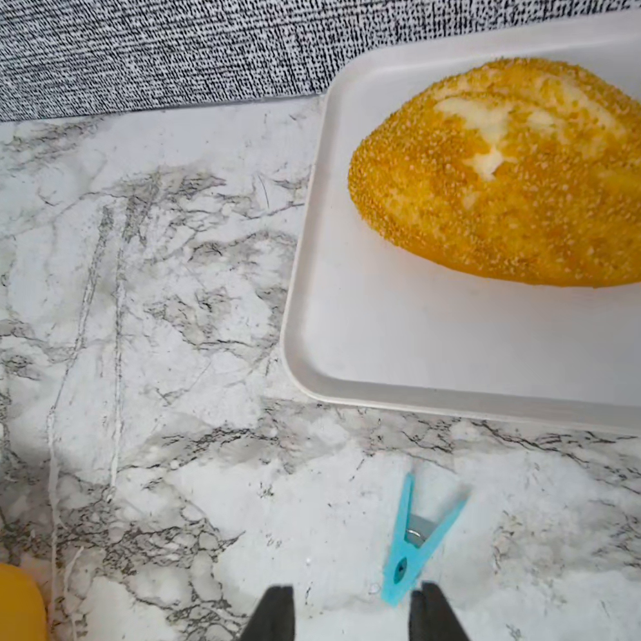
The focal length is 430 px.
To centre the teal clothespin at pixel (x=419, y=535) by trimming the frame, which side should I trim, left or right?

left

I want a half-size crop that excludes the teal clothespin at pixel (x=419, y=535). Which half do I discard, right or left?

right

